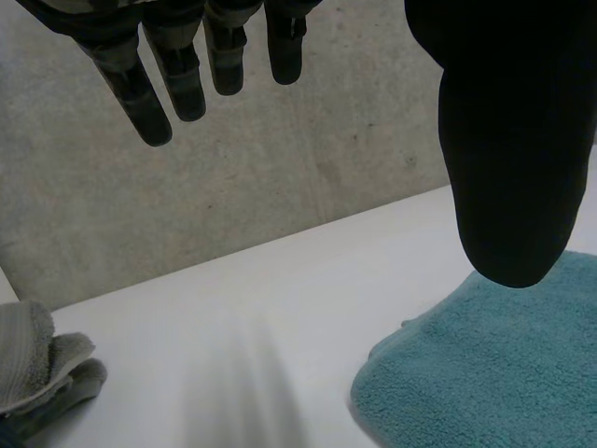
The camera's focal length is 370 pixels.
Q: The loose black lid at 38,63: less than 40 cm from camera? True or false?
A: The camera can't see the loose black lid from here.
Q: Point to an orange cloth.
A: This photo doesn't show any orange cloth.
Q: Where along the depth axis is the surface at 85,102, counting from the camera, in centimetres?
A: About 58.6 cm.
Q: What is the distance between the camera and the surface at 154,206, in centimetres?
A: About 65.5 cm.
